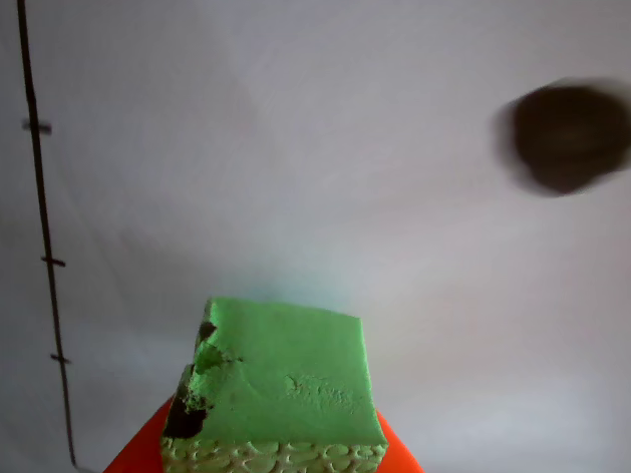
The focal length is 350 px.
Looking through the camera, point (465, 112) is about 4 inches away.
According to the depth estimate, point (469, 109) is 4 inches from the camera.
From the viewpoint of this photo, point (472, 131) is 4 inches away.
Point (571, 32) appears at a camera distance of 3 inches.
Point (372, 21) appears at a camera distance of 4 inches.
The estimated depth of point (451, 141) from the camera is 4 inches.
